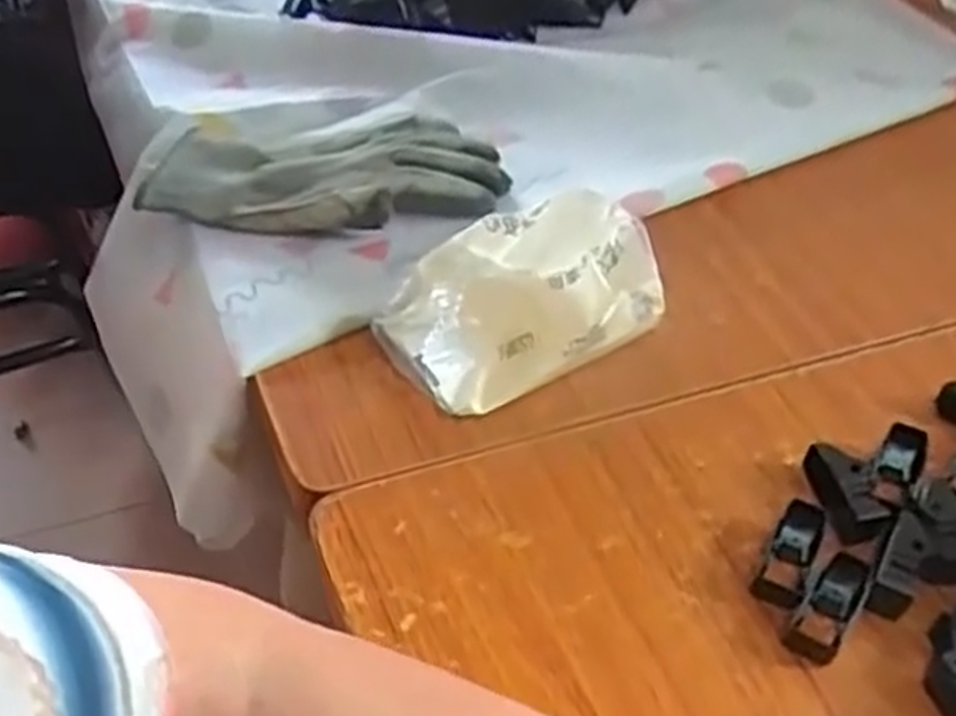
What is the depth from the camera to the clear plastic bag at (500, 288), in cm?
56.7
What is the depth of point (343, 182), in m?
0.649
